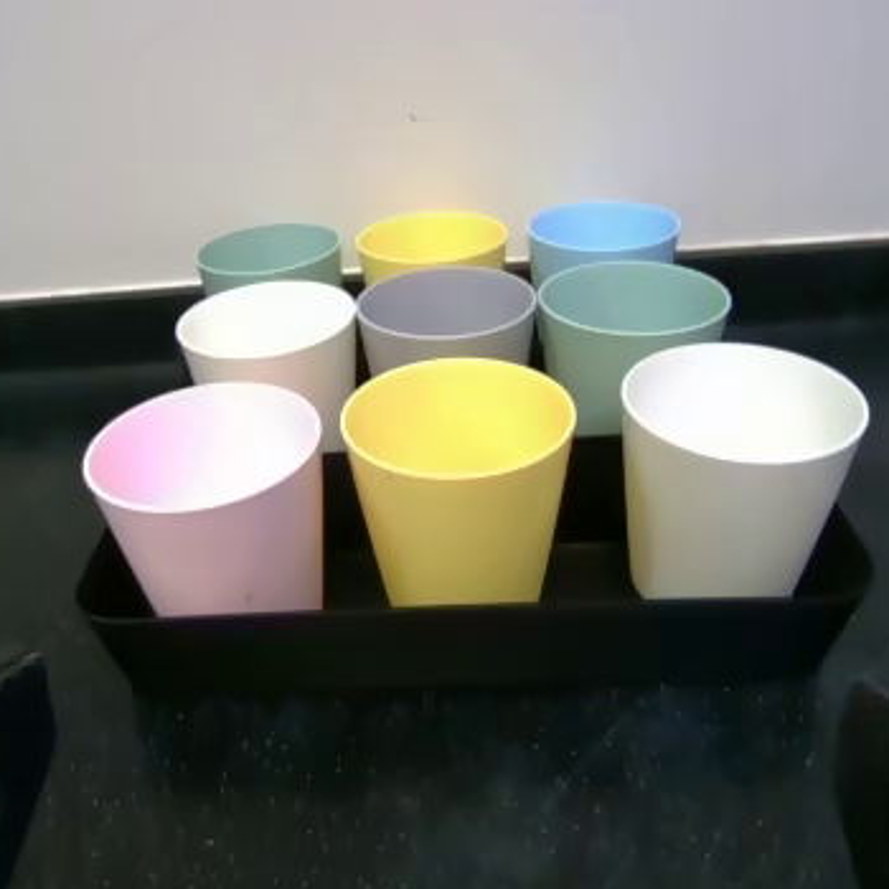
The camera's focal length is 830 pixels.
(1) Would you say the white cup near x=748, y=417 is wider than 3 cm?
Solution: Yes
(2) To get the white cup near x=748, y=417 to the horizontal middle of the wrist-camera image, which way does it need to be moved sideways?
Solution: Left
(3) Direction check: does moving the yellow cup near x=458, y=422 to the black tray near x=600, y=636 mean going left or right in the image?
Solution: Right
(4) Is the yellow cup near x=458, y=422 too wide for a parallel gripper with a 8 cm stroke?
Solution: No
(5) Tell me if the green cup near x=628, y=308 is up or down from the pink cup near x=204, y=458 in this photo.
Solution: Up
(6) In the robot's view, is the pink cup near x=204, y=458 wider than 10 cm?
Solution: No
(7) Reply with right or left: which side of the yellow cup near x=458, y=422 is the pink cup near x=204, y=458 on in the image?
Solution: Left
